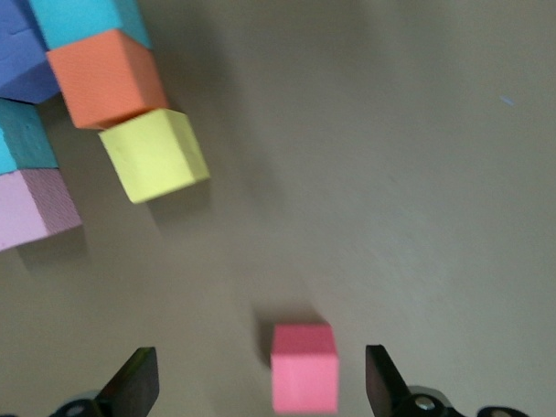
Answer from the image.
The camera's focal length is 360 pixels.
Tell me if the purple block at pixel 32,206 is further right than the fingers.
no

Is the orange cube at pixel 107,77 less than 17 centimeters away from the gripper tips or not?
no

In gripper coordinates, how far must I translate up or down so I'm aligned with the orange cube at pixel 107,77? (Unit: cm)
up 15.8 centimeters

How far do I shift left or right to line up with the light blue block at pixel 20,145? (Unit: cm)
left 21.8 centimeters

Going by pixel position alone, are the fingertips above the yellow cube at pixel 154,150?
no

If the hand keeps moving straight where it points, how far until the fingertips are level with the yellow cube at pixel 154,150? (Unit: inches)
5.3 inches

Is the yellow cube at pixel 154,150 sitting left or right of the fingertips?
left

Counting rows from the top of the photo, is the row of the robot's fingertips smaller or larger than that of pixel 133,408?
smaller

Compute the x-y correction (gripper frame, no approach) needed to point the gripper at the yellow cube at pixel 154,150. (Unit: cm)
left 9.4 centimeters and up 10.2 centimeters

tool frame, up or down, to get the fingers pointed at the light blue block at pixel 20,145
up

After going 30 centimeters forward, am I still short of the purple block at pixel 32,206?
no

